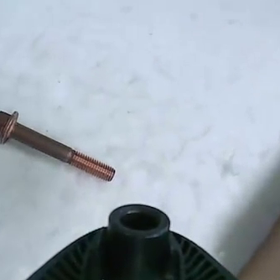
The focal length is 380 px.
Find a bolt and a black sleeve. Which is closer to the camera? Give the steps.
Bolt: at (51, 145), depth ≈ 21.9 cm
Black sleeve: at (135, 262), depth ≈ 11.8 cm
Comparison: 11.8 < 21.9
Closer to the camera: black sleeve
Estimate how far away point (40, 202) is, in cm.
22.0
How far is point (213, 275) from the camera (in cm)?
10.7
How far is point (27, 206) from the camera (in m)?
0.217
